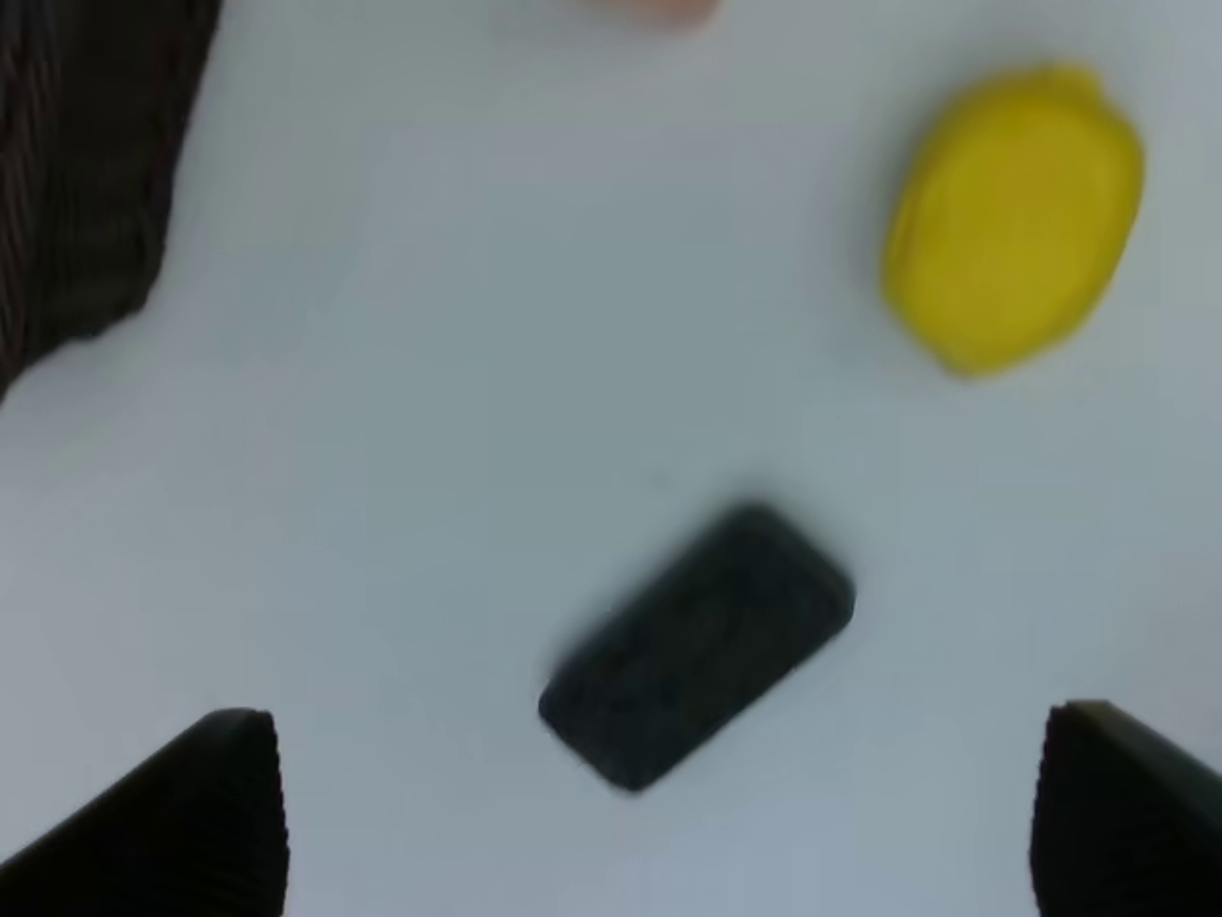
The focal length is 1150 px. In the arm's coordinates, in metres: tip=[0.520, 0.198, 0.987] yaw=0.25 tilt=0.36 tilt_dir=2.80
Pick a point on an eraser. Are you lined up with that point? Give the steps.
Eraser: pixel (697, 644)
Going straight down, the gripper lands at: (870, 405)
Gap right in the image ≈ -0.053 m
Gap up in the image ≈ -0.081 m
Image right, in the arm's axes = (cos(yaw), sin(yaw)) = (cos(0.25), sin(0.25)) = (0.969, 0.247)
Image up, in the arm's axes = (-sin(yaw), cos(yaw)) = (-0.247, 0.969)
Move = gap right × image right + gap up × image up = -0.053 × (0.969, 0.247) + (-0.081) × (-0.247, 0.969) = (-0.031, -0.092) m
New position = tip + move = (0.520, 0.198) + (-0.031, -0.092) = (0.489, 0.106) m
Length of the move = √((-0.031)² + (-0.092)²) = 0.097 m
Lined up (within 0.02 m)? 0.097 ≥ 0.02, so no
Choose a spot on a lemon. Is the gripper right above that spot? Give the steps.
Lemon: pixel (1012, 214)
Going straight down, the gripper lands at: (870, 405)
Gap right in the image ≈ 0.036 m
Gap up in the image ≈ 0.055 m
Image right, in the arm's axes = (cos(yaw), sin(yaw)) = (cos(0.25), sin(0.25)) = (0.969, 0.247)
Image up, in the arm's axes = (-sin(yaw), cos(yaw)) = (-0.247, 0.969)
Move = gap right × image right + gap up × image up = 0.036 × (0.969, 0.247) + 0.055 × (-0.247, 0.969) = (0.021, 0.062) m
New position = tip + move = (0.520, 0.198) + (0.021, 0.062) = (0.541, 0.260) m
Length of the move = √(0.021² + 0.062²) = 0.065 m
Lined up (within 0.02 m)? 0.065 ≥ 0.02, so no
